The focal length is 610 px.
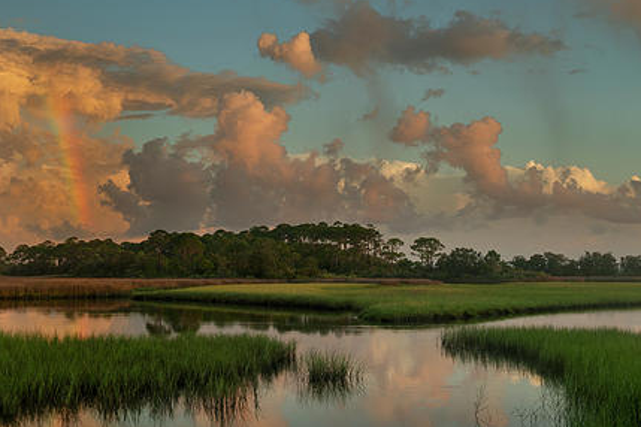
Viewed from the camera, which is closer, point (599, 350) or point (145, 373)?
point (145, 373)

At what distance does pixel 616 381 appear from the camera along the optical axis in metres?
15.8

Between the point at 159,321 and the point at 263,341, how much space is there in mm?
21992

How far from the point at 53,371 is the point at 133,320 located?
30.3m

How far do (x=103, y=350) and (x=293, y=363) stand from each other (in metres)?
6.98

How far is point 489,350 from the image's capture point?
88.3 feet

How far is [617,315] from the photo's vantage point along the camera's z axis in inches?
1930

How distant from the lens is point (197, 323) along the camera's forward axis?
42.2 m

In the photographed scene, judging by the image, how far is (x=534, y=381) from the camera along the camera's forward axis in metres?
20.1

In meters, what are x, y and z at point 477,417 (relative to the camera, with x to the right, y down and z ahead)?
(3.86, 5.11, 15.17)

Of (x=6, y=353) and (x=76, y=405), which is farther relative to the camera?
(x=6, y=353)

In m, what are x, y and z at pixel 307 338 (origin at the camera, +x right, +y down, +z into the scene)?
(-0.78, 6.80, 32.60)

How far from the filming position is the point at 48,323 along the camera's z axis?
139 feet

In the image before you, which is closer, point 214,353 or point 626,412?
point 626,412

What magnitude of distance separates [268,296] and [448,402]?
43849 mm

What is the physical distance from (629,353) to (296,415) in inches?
472

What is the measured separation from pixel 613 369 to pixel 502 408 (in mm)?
3882

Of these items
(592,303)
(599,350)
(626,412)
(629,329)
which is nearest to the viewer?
(626,412)

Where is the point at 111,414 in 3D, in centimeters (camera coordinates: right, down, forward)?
(-519, 501, 1480)

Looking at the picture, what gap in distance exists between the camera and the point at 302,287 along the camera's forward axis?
7410 cm

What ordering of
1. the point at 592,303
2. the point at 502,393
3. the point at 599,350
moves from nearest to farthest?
the point at 502,393 < the point at 599,350 < the point at 592,303

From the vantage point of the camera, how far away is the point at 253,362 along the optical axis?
2136 cm

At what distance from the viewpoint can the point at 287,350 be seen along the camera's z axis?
24.3 metres
